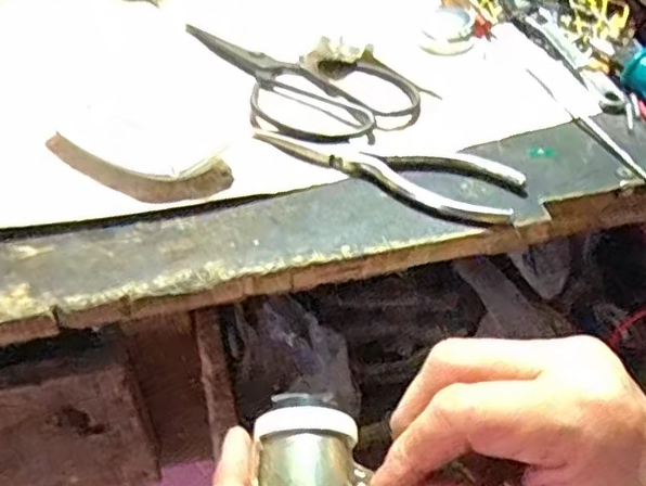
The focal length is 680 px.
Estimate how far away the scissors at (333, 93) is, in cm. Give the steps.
Edge pixels: (199, 41), (417, 89)
True size across the view ≈ 14.9 cm
Size in the image = √((417 − 199)² + (89 − 41)²) = 223 px
Depth = focal length × true size ÷ size in the image = 680 × 14.9 ÷ 223 = 45.4 cm
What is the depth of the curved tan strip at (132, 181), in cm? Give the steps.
Edge pixels: (47, 148), (234, 177)
True size across the view ≈ 10.4 cm
Size in the image = √((234 − 47)² + (177 − 148)²) = 189 px
Depth = focal length × true size ÷ size in the image = 680 × 10.4 ÷ 189 = 37.4 cm
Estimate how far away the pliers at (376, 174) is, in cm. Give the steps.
Edge pixels: (253, 137), (524, 190)
True size across the view ≈ 15.2 cm
Size in the image = √((524 − 253)² + (190 − 137)²) = 276 px
Depth = focal length × true size ÷ size in the image = 680 × 15.2 ÷ 276 = 37.4 cm
